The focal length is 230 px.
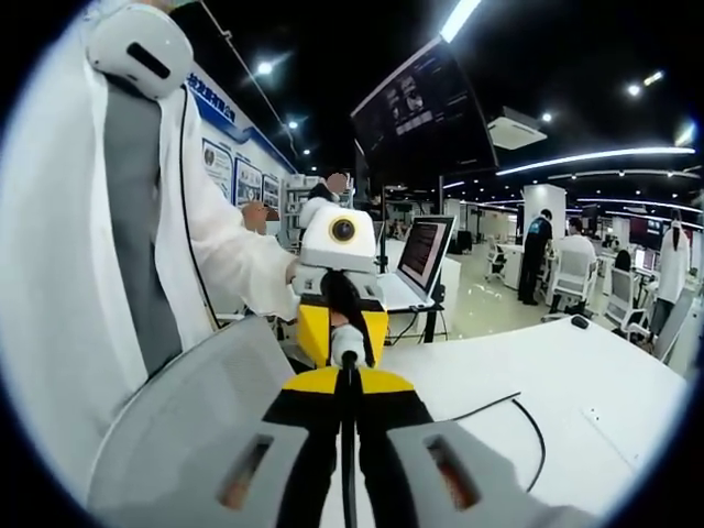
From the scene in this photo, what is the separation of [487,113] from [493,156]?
9.281ft

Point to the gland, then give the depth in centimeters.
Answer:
(347,342), 13.4 centimeters

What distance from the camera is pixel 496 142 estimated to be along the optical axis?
2.71 metres

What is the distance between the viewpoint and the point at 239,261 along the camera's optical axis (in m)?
0.33

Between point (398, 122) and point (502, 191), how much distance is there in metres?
5.85

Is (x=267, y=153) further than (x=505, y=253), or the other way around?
(x=505, y=253)

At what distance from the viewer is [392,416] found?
0.07 meters

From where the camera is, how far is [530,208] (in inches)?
180.67

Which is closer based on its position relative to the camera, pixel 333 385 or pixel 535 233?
pixel 333 385

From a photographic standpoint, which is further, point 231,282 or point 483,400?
point 483,400

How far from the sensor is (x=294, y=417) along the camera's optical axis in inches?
2.50

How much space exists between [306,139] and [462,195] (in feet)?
12.74

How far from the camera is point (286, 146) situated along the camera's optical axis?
11.951ft

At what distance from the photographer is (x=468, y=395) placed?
0.41 meters

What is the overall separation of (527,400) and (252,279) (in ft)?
2.03

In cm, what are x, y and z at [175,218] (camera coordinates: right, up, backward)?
(-22.5, 6.1, -22.9)

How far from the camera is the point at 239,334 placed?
0.30 m

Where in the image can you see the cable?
[344,439]

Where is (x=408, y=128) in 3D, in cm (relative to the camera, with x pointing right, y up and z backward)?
(16.9, 41.0, -59.0)
